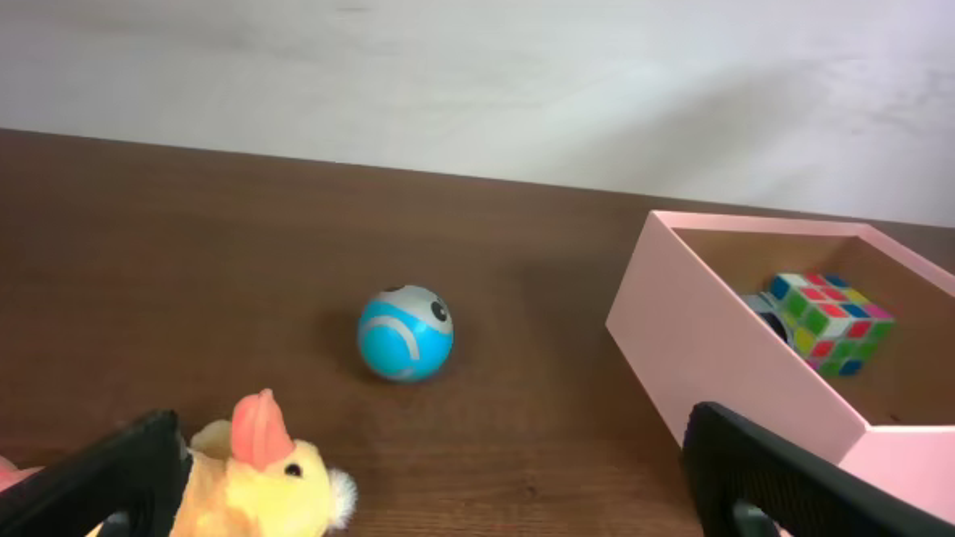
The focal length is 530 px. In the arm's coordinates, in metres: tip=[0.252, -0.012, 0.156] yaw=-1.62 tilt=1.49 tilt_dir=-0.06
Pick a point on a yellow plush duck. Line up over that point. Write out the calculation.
Yellow plush duck: at (265, 491)
Spot straight below the gripper: below the picture
Offset right in the picture ~ -0.052 m
Offset up in the picture ~ 0.064 m
Picture right, in the arm's axes = (cos(yaw), sin(yaw)) = (cos(-1.62), sin(-1.62)) = (-0.049, -0.999)
Picture up, in the arm's axes = (-sin(yaw), cos(yaw)) = (0.999, -0.049)
Move = offset right * picture right + offset up * picture up = -0.052 * (-0.049, -0.999) + 0.064 * (0.999, -0.049) = (0.066, 0.049) m
Goal = tip + move = (0.252, -0.012) + (0.066, 0.049) = (0.318, 0.037) m
Length of the move = sqrt(0.066**2 + 0.049**2) = 0.082 m
Lined up already (within 0.02 m)? 0.082 >= 0.02, so no
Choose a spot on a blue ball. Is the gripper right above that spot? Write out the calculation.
Blue ball: at (404, 334)
Spot straight below the gripper: below the picture
Offset right in the picture ~ -0.004 m
Offset up in the picture ~ 0.166 m
Picture right, in the arm's axes = (cos(yaw), sin(yaw)) = (cos(-1.62), sin(-1.62)) = (-0.049, -0.999)
Picture up, in the arm's axes = (-sin(yaw), cos(yaw)) = (0.999, -0.049)
Move = offset right * picture right + offset up * picture up = -0.004 * (-0.049, -0.999) + 0.166 * (0.999, -0.049) = (0.166, -0.004) m
Goal = tip + move = (0.252, -0.012) + (0.166, -0.004) = (0.418, -0.016) m
Length of the move = sqrt(0.166**2 + (-0.004)**2) = 0.166 m
Lined up (within 0.02 m)? 0.166 >= 0.02, so no
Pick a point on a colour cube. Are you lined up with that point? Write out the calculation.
Colour cube: at (838, 324)
Spot straight below the gripper: below the picture
Offset right in the picture ~ 0.296 m
Offset up in the picture ~ 0.219 m
Picture right, in the arm's axes = (cos(yaw), sin(yaw)) = (cos(-1.62), sin(-1.62)) = (-0.049, -0.999)
Picture up, in the arm's axes = (-sin(yaw), cos(yaw)) = (0.999, -0.049)
Move = offset right * picture right + offset up * picture up = 0.296 * (-0.049, -0.999) + 0.219 * (0.999, -0.049) = (0.204, -0.306) m
Goal = tip + move = (0.252, -0.012) + (0.204, -0.306) = (0.456, -0.318) m
Length of the move = sqrt(0.204**2 + (-0.306)**2) = 0.368 m
Lined up (within 0.02 m)? 0.368 >= 0.02, so no
